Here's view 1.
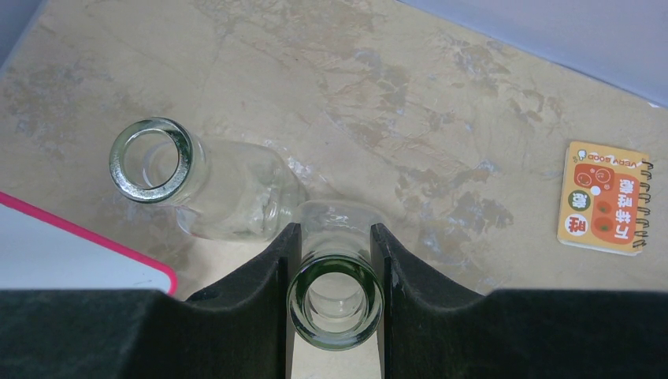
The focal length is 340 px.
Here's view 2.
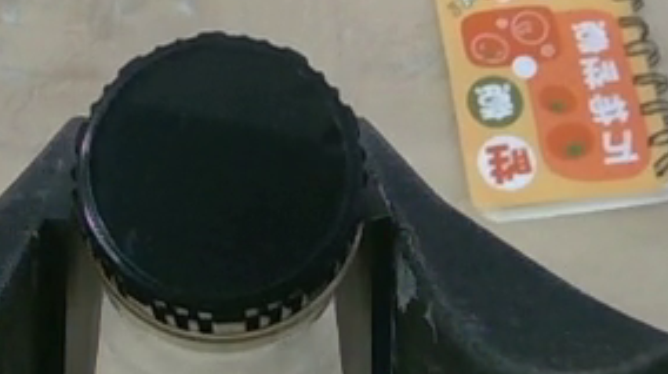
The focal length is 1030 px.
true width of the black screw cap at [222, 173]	0.029 m.
